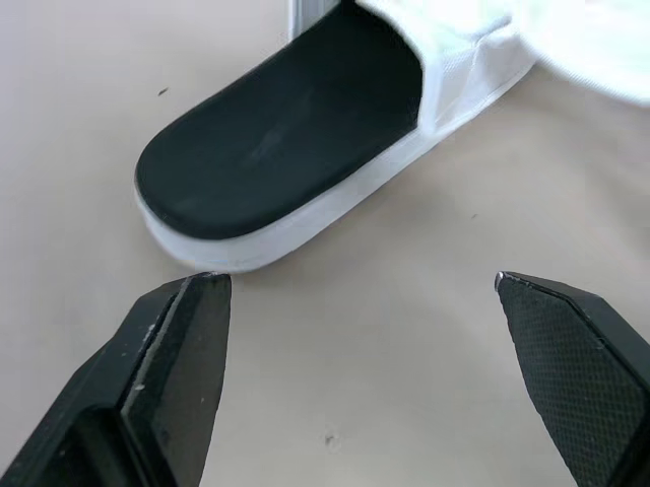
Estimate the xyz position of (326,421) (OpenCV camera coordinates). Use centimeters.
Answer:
(0.0, 4.7, 10.5)

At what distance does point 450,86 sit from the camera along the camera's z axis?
14.0 cm

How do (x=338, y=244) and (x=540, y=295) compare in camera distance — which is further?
(x=338, y=244)

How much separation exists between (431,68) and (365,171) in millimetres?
40

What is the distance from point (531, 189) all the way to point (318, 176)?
0.271ft

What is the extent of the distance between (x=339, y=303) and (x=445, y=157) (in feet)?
0.25

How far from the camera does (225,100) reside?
15.7 centimetres

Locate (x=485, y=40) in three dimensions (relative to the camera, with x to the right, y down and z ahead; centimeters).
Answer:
(5.4, -7.0, 13.5)

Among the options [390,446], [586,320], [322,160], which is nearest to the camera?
[586,320]

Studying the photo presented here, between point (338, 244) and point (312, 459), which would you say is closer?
point (312, 459)

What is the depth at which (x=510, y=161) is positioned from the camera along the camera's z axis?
0.16 metres

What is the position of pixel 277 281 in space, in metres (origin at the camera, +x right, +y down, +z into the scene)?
(-0.017, 0.013, 0.140)

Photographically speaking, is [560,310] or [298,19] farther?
[298,19]

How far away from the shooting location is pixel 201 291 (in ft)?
0.24

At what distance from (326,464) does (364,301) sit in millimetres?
51

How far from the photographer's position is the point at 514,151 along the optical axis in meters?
0.16

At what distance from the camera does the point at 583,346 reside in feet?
0.22

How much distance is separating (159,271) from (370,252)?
7.7cm

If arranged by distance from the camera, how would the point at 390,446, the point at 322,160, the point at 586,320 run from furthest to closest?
1. the point at 322,160
2. the point at 390,446
3. the point at 586,320

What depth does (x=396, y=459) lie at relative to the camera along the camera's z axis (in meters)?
0.10

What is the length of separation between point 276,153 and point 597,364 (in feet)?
0.37

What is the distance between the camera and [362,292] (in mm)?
135

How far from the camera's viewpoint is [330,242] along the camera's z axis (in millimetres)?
147
